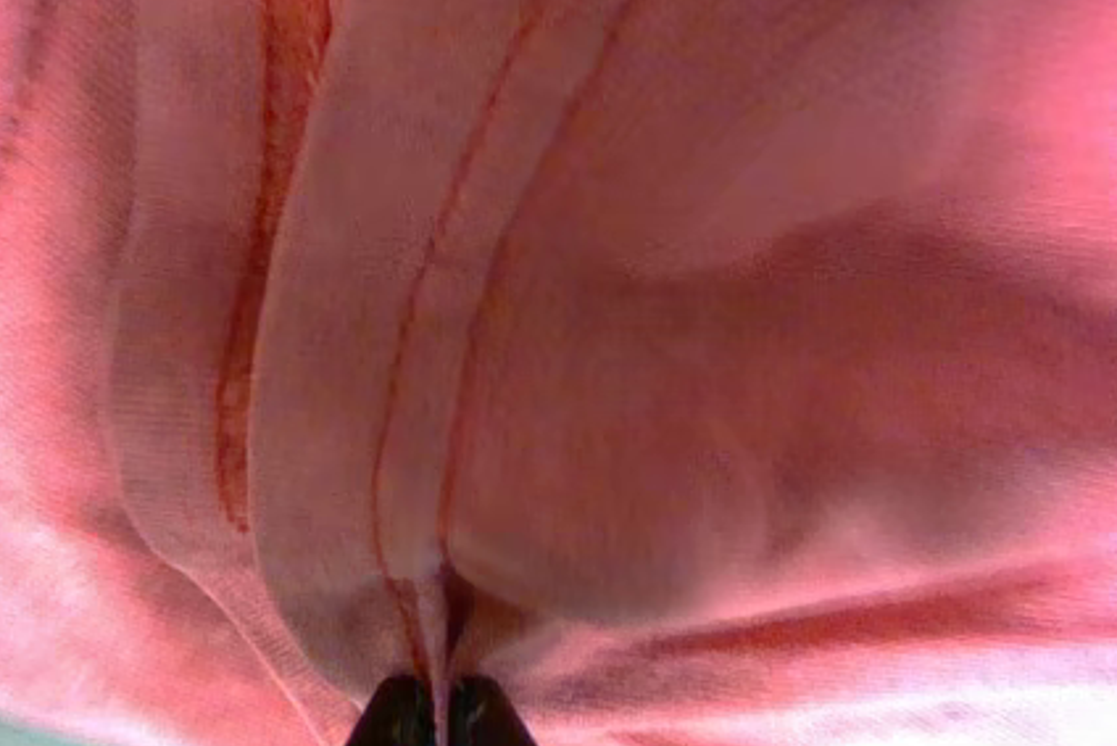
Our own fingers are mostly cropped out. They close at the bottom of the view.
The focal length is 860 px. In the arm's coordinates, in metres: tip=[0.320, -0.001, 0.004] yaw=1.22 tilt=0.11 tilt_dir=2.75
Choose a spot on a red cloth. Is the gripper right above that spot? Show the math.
Red cloth: pixel (596, 320)
Going straight down, the gripper lands at: (433, 668)
Offset right in the picture ≈ 0.017 m
Offset up in the picture ≈ 0.044 m
Picture right, in the arm's axes = (cos(yaw), sin(yaw)) = (cos(1.22), sin(1.22)) = (0.344, 0.939)
Picture up, in the arm's axes = (-sin(yaw), cos(yaw)) = (-0.939, 0.344)
Move = offset right × picture right + offset up × picture up = 0.017 × (0.344, 0.939) + 0.044 × (-0.939, 0.344) = (-0.035, 0.031) m
Target = tip + move = (0.320, -0.001) + (-0.035, 0.031) = (0.285, 0.030) m
Distance to move = √((-0.035)² + 0.031²) = 0.047 m
Lined up (within 0.02 m)? 0.047 ≥ 0.02, so no
